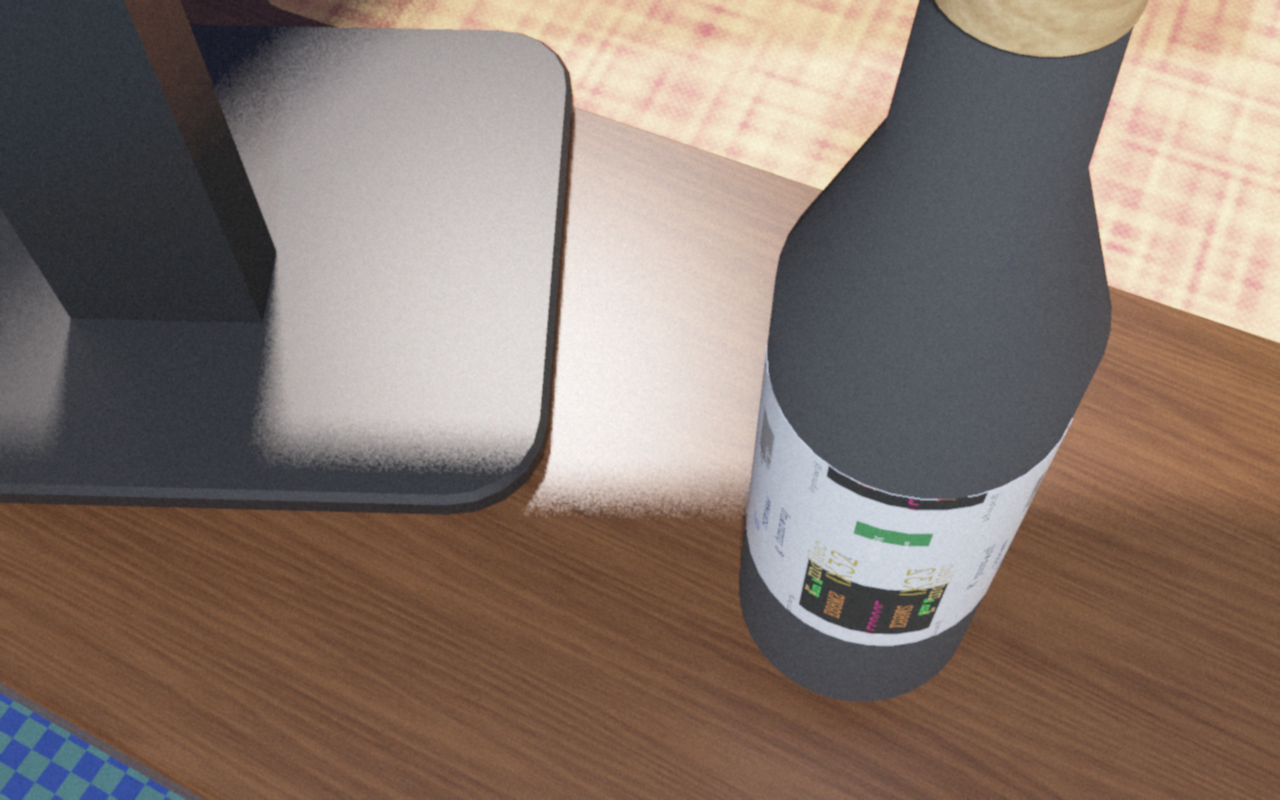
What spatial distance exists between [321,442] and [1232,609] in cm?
24.3

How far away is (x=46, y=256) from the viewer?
0.389m

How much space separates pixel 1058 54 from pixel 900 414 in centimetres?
7.5

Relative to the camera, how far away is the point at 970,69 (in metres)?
0.196

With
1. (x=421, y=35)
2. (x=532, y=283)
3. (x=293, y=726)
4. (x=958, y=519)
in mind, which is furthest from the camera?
(x=421, y=35)

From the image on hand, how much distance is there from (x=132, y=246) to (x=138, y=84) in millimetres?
66

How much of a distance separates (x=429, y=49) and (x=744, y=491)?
18.0 cm

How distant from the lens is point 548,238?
427 millimetres

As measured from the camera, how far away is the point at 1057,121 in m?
0.201

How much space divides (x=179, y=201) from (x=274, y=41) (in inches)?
4.75

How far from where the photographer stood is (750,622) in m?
0.370

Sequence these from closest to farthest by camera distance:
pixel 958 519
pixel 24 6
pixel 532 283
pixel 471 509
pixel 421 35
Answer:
pixel 958 519 < pixel 24 6 < pixel 471 509 < pixel 532 283 < pixel 421 35

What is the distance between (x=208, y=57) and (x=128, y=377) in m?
0.119

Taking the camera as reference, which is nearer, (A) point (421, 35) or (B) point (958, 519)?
(B) point (958, 519)

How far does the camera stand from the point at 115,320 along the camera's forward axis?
0.414 m

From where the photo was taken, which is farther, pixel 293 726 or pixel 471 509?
pixel 471 509

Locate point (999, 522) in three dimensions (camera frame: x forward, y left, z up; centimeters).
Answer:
(28.6, -7.0, -2.4)

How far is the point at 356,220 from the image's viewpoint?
1.415 ft

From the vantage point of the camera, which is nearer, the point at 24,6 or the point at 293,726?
the point at 24,6

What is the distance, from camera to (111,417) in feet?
1.308

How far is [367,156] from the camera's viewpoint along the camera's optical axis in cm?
44.3

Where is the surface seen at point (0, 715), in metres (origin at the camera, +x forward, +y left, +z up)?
(1.289, 0.564, -0.278)

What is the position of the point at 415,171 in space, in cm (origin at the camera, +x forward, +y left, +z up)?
(44.0, 6.8, 6.9)
